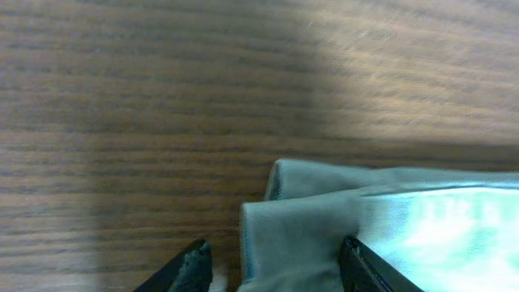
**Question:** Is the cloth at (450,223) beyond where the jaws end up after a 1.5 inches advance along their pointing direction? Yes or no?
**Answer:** No.

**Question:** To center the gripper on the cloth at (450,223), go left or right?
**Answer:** Right.

